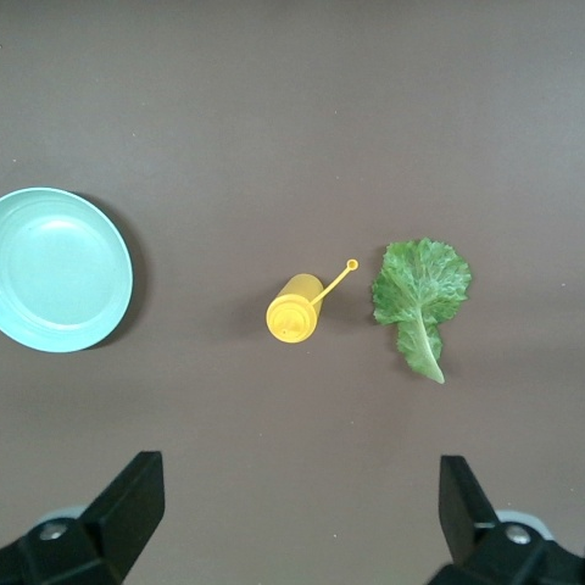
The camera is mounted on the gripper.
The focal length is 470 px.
Seen from in front of a backlit sign showing this photo, does the green lettuce leaf at column 419, row 287 appear to the left or right of the yellow squeeze bottle at column 291, row 313? -> right
Told to pick the object farther right in the photo, which should the robot choose: the green lettuce leaf at column 419, row 287 or the yellow squeeze bottle at column 291, row 313? -> the green lettuce leaf
